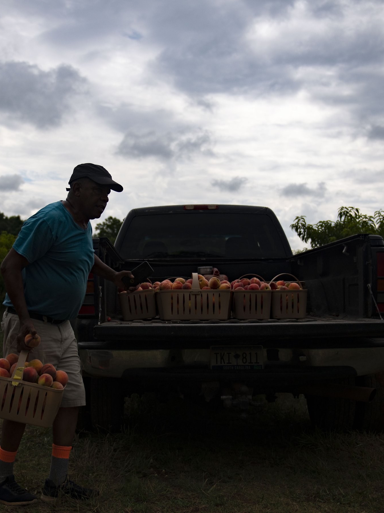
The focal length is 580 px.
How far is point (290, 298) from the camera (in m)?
3.971
